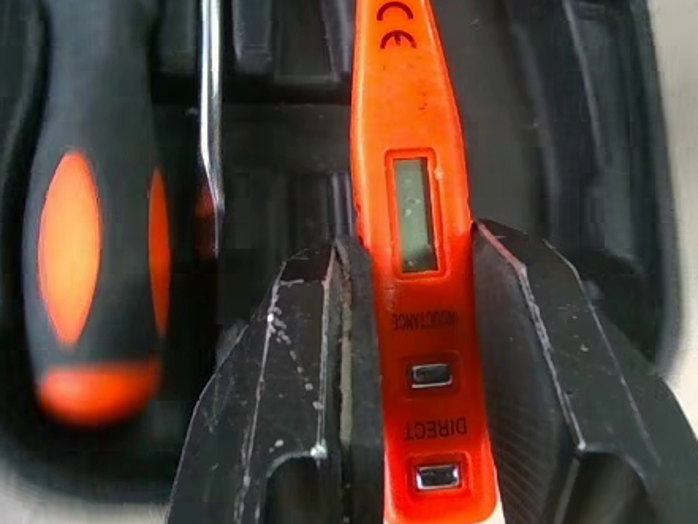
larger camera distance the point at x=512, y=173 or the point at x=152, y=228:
The point at x=512, y=173.
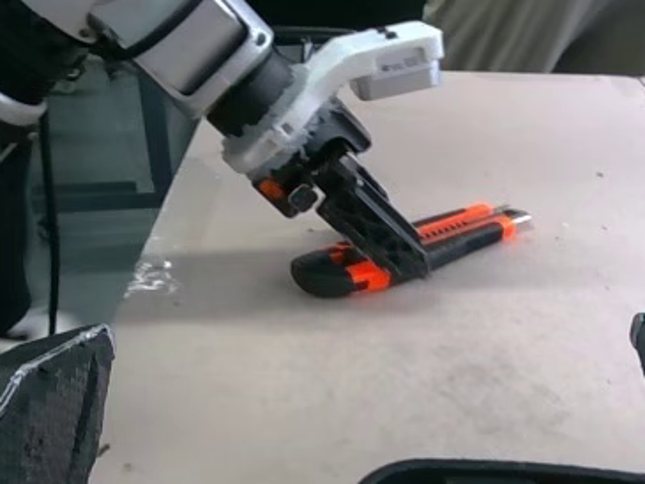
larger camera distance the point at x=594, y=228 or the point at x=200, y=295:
The point at x=594, y=228.
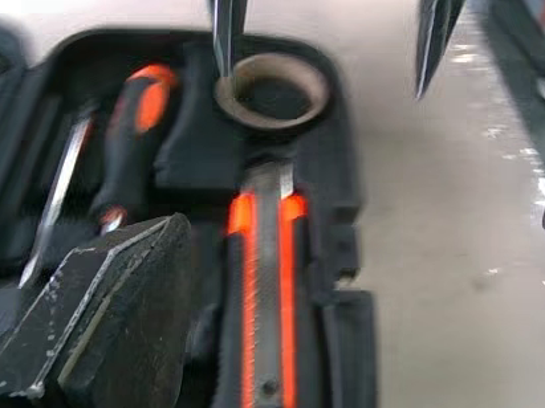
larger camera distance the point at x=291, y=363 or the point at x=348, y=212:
The point at x=348, y=212.
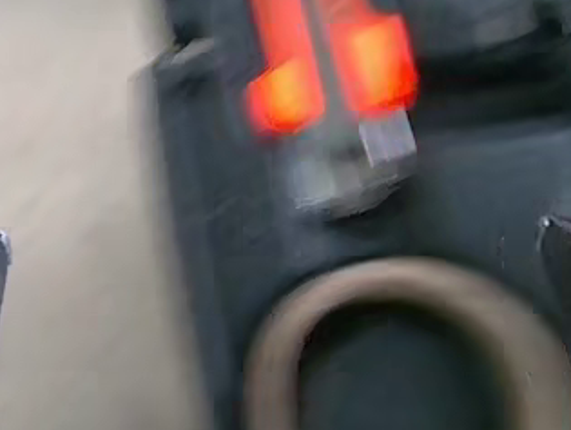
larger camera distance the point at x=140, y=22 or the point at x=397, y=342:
The point at x=140, y=22.
